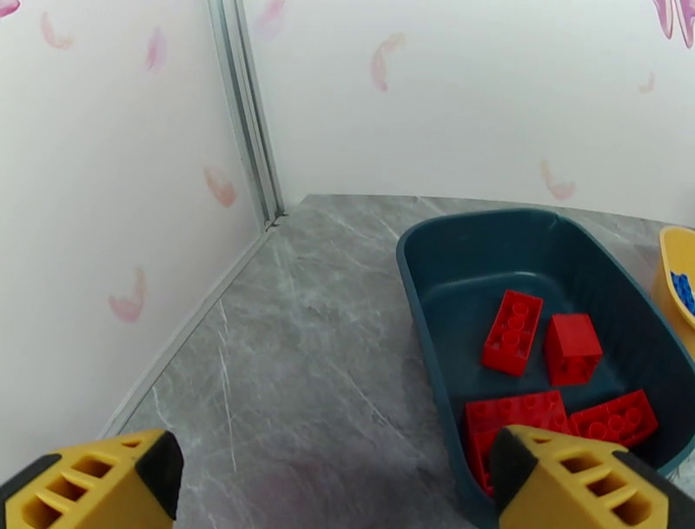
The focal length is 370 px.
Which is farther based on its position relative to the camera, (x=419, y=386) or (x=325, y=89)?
(x=325, y=89)

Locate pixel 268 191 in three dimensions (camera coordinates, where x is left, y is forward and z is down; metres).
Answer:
(0.102, 0.518, -0.118)

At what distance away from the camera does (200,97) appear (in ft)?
1.258

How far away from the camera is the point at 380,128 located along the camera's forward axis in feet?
1.433

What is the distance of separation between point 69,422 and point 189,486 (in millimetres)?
155

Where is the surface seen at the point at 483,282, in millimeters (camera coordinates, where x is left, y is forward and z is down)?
(-127, 301, 8)

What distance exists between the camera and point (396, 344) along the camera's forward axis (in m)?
0.270

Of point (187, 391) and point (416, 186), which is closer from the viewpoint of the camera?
point (187, 391)

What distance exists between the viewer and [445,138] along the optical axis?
0.416 metres

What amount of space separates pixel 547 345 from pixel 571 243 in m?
0.094

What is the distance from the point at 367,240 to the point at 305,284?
9.1 centimetres

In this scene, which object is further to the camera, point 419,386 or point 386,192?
point 386,192

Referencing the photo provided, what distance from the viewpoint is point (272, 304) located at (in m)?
0.331

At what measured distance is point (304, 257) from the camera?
15.34 inches

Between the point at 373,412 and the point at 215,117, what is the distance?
39.1 centimetres

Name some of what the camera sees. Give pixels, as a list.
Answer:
- yellow container (664, 277)
- dark teal container (408, 261)

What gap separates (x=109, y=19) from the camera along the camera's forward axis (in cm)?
22.9

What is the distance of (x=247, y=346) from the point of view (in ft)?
0.954
